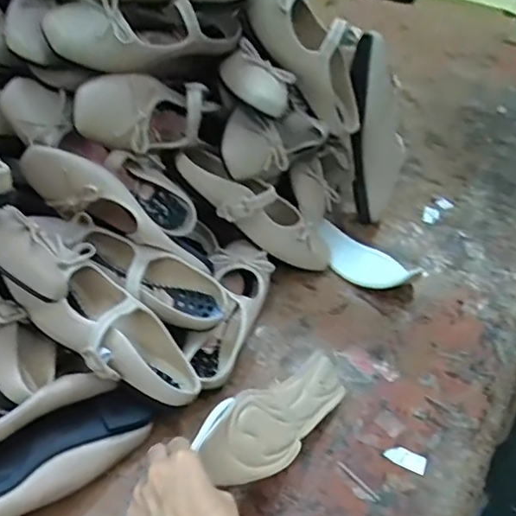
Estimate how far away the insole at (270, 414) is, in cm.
53.8
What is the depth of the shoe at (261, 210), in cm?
69.2
